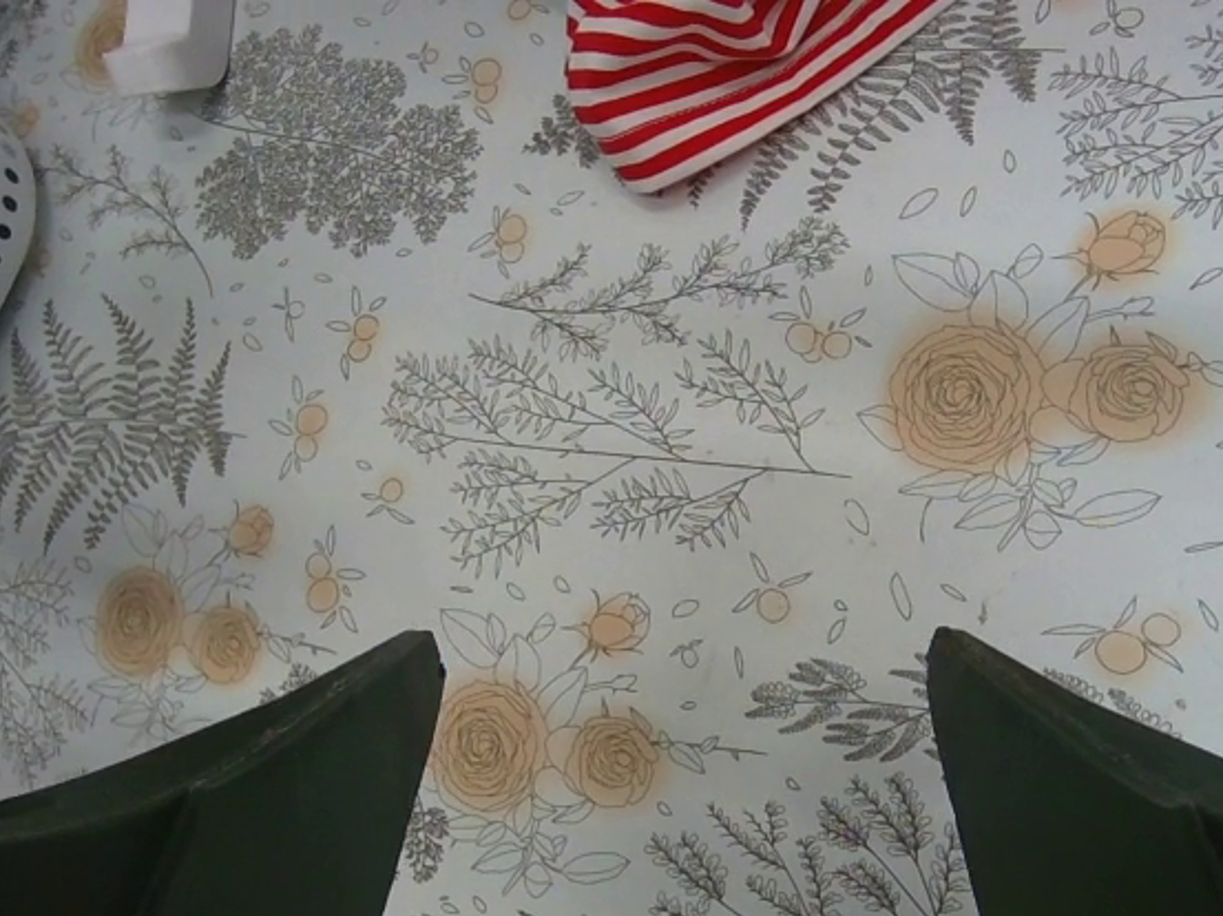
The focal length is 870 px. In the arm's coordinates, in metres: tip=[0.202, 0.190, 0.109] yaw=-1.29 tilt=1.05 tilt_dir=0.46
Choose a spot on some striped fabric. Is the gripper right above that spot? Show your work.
Striped fabric: at (677, 82)
Where the gripper would land: (791, 661)
Offset right in the image ≈ -0.024 m
Offset up in the image ≈ 0.163 m
Image right, in the arm's axes = (cos(yaw), sin(yaw)) = (cos(-1.29), sin(-1.29)) = (0.277, -0.961)
Image up, in the arm's axes = (-sin(yaw), cos(yaw)) = (0.961, 0.277)
Move = offset right * image right + offset up * image up = -0.024 * (0.277, -0.961) + 0.163 * (0.961, 0.277) = (0.150, 0.068) m
Target = tip + move = (0.202, 0.190) + (0.150, 0.068) = (0.352, 0.258) m
Length of the move = sqrt(0.150^2 + 0.068^2) = 0.165 m
Lined up (within 0.02 m)? 0.165 >= 0.02, so no
